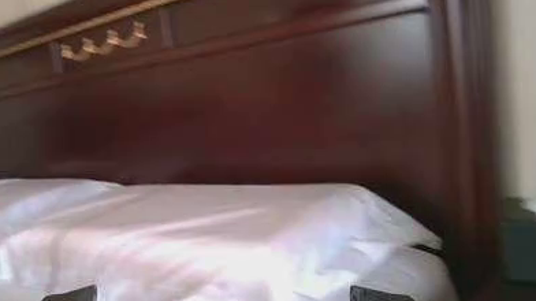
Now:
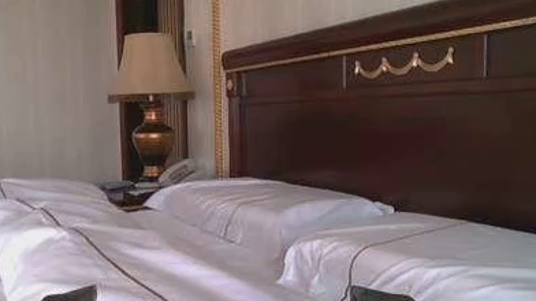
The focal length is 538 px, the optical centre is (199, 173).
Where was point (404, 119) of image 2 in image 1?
[115, 97]
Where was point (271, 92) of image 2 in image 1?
out of view
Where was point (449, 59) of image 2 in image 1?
[139, 34]
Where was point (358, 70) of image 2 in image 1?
[68, 54]
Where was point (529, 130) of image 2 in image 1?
[212, 91]
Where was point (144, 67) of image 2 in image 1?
out of view
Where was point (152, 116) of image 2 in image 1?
out of view
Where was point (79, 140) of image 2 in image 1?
out of view
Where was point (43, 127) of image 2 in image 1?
out of view
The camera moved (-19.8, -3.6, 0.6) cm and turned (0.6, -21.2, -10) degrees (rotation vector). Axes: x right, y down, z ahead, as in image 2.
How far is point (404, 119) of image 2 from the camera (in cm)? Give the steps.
Same point in image 1: (115, 97)
Lens distortion: small
Corrected for the turn = (115, 97) rotated by (-0.6, 21.2, 10) degrees = (330, 106)
Parallax in x = 330 − 404 = -74 px
Pixels from centre = 330 − 199 = 131 px
Depth = (focal length × move right − pixels from centre × move ahead) / parallax = (538 × (-19.8) − 131 × 0.6) / (-74) = (-10652.4 − 78.6) / (-74) = -10731 / (-74) = 145.0 cm
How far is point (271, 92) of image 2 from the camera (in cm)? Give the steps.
Same point in image 1: out of view, so can't triangulate
Depth ≈ 201.2 cm
